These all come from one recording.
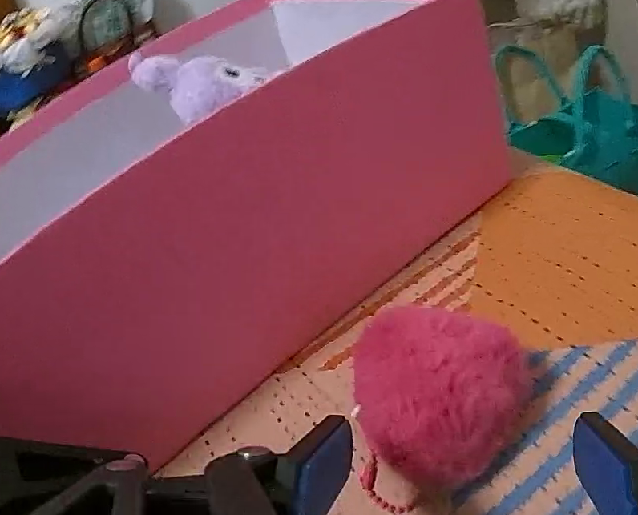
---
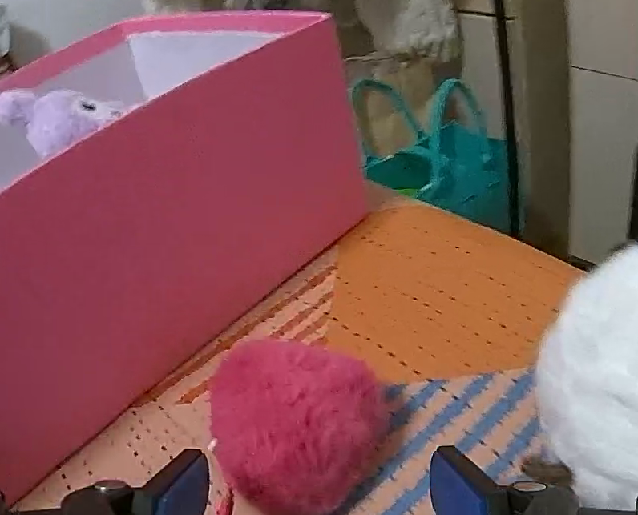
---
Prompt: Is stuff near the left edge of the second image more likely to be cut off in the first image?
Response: no

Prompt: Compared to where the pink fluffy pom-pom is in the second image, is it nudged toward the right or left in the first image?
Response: right

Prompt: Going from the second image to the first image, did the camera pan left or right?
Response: left

